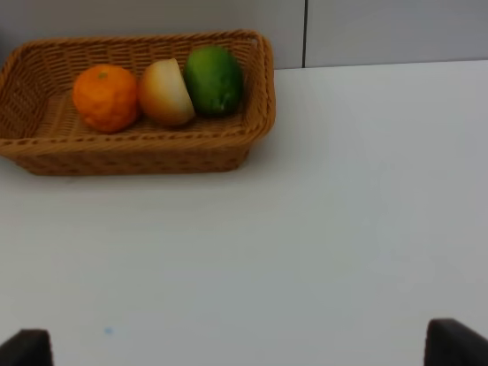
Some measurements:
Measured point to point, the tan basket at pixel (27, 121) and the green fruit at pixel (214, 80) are 20.0 centimetres apart.
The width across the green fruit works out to 6.0 centimetres.
